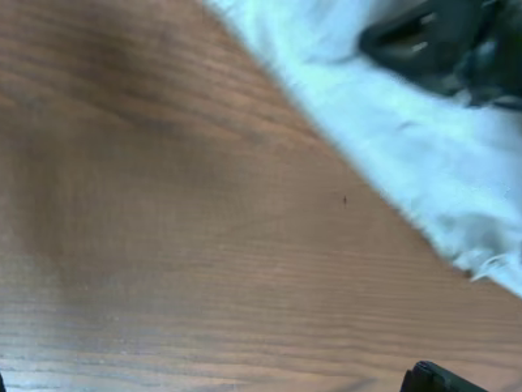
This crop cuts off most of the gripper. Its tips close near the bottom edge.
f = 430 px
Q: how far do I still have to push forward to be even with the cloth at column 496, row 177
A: 32.0 centimeters
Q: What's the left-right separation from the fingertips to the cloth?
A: right by 28.2 centimeters
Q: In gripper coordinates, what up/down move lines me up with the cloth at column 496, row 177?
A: down by 5.6 centimeters
